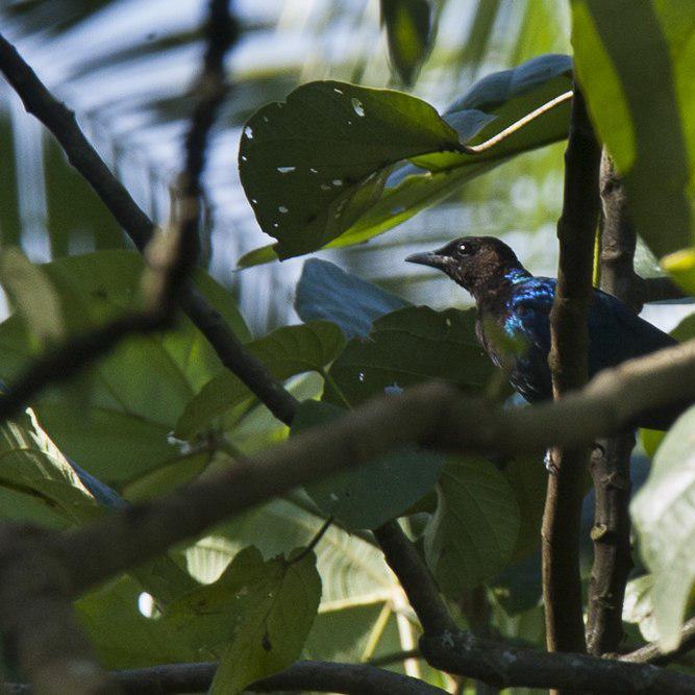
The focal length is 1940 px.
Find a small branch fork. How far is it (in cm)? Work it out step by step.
Location: (571, 380)
Opposite edges: (559, 647), (579, 93)
Apparent span = √((579 - 559)² + (647 - 93)²) = 554 px
Actual span ≈ 35.5 cm
Distance = focal length · actual span / apparent span = 1940 · 35.5 / 554 = 124.3 cm
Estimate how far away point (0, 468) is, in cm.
128.5
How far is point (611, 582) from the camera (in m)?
1.485
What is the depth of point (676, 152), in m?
0.927
